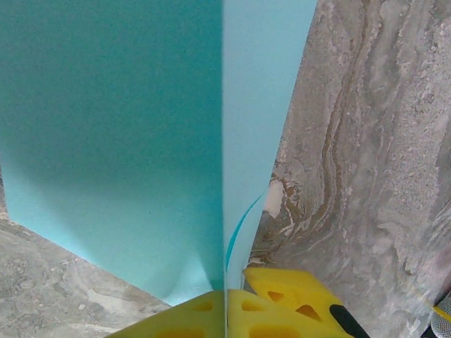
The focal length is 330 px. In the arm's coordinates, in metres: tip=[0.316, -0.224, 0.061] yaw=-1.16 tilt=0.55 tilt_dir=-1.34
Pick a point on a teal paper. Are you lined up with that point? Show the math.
Teal paper: pixel (116, 126)
Where the gripper would land: (171, 234)
Error right in the picture ≈ -0.012 m
Error up in the picture ≈ 0.043 m
Picture right, in the arm's axes = (cos(yaw), sin(yaw)) = (cos(-1.16), sin(-1.16)) = (0.399, -0.917)
Picture up, in the arm's axes = (-sin(yaw), cos(yaw)) = (0.917, 0.399)
Move = error right × picture right + error up × picture up = -0.012 × (0.399, -0.917) + 0.043 × (0.917, 0.399) = (0.035, 0.028) m
New position = tip + move = (0.316, -0.224) + (0.035, 0.028) = (0.351, -0.196) m
Distance to move = √(0.035² + 0.028²) = 0.045 m
Lined up (within 0.02 m)? 0.045 ≥ 0.02, so no
